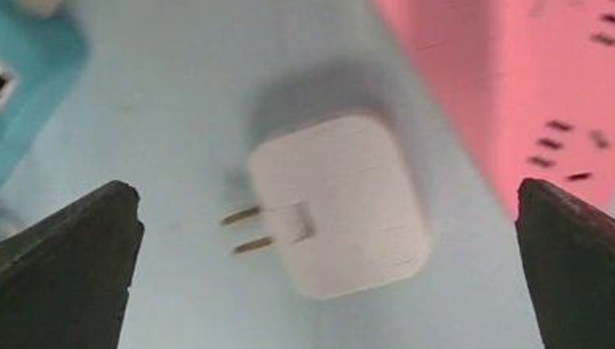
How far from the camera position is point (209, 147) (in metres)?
0.265

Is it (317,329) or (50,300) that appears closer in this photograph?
(50,300)

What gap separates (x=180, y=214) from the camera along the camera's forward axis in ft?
0.907

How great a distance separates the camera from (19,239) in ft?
0.359

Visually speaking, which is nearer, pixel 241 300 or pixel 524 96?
pixel 524 96

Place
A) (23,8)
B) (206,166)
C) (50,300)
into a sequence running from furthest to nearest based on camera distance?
(206,166)
(23,8)
(50,300)

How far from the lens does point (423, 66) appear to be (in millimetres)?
201

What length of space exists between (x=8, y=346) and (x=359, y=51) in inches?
6.90

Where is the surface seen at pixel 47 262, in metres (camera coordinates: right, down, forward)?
(-0.039, 0.013, 0.104)

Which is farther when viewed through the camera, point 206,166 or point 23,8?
point 206,166

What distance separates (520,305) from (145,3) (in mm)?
183

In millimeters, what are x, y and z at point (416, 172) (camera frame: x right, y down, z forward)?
(41, -1, 256)

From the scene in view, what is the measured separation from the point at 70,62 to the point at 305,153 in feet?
0.298

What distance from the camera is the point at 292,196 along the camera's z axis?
25.0cm

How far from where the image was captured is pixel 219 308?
0.288 metres

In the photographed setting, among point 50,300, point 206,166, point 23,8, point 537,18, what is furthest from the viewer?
point 206,166

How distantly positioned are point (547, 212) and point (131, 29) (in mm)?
178

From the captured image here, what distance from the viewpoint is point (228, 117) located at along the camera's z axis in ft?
0.853

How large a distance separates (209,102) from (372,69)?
0.063 m

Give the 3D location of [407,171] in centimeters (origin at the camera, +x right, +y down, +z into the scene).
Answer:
(3.5, -0.1, 24.0)

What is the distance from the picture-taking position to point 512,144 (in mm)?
211

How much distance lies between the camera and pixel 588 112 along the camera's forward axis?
0.207m

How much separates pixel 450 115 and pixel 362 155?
4.2 cm
